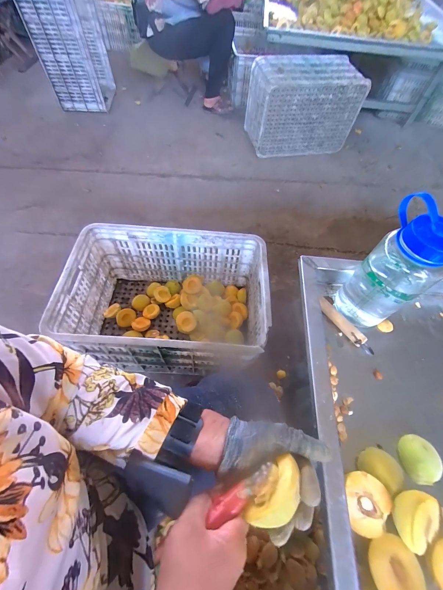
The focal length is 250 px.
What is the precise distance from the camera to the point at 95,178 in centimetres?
121.4

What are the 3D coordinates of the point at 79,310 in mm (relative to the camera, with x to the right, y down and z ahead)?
(-401, 42, 700)

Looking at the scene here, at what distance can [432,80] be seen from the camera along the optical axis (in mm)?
1464

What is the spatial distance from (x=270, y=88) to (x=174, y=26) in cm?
66.7

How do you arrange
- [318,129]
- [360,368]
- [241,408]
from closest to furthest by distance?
[241,408]
[360,368]
[318,129]

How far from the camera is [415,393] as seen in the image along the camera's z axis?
0.422 m

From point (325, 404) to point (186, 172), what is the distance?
1345mm

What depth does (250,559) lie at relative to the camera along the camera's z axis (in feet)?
1.430

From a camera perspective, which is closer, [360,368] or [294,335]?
[360,368]

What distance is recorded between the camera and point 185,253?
0.802 m

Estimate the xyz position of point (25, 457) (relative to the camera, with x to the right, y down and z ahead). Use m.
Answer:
(-0.144, 0.119, 0.183)

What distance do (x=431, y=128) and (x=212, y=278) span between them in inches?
72.65

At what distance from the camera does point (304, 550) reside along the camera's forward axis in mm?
504

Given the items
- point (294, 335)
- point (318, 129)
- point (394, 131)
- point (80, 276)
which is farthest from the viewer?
point (394, 131)

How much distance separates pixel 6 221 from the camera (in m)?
1.077

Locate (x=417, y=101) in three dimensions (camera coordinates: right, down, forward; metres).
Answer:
(1.188, -1.177, 1.532)

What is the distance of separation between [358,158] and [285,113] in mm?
451

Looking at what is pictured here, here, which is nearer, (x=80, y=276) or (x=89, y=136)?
(x=80, y=276)

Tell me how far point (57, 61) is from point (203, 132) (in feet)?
2.612

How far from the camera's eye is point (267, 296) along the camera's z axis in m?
0.632

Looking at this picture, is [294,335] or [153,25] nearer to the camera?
[294,335]

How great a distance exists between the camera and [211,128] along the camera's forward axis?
1.495 metres

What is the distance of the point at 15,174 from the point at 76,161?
0.293 meters
